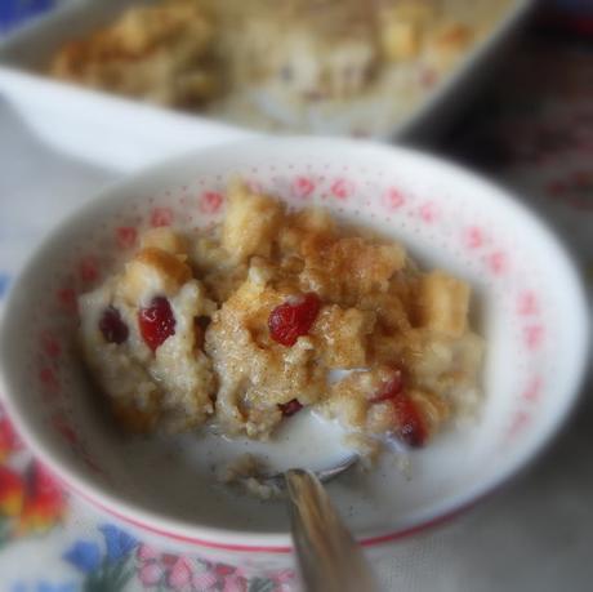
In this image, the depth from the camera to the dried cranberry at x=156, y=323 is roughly 28 centimeters.
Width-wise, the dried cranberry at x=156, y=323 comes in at 1 centimeter.
